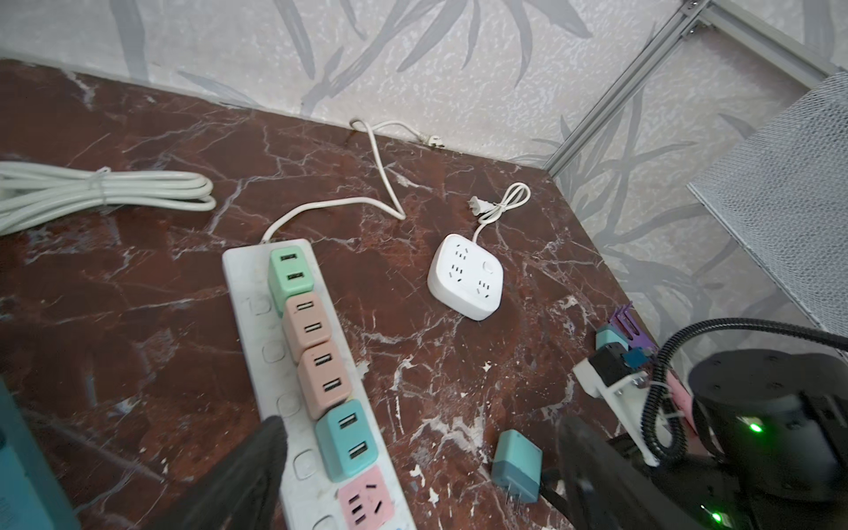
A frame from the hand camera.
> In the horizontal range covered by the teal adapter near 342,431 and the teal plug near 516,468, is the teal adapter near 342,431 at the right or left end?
left
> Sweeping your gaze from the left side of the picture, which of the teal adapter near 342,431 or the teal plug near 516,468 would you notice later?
the teal plug
